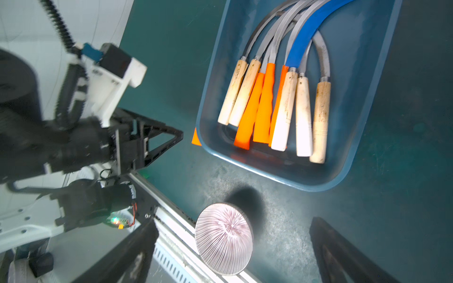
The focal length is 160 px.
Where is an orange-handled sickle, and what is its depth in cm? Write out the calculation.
Location: (244, 132)
Endpoints: (241, 147), (260, 72)
Apparent size = √((260 − 241)² + (147 − 72)²) = 77 px
Physical size ≈ 14.5 cm
Depth = focal length × physical size ÷ apparent size = 160 × 14.5 ÷ 77 = 30.1 cm
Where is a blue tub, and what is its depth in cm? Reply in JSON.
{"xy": [357, 30], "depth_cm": 27.0}
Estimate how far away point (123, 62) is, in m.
0.181
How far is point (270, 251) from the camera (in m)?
0.302
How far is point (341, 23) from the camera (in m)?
0.281
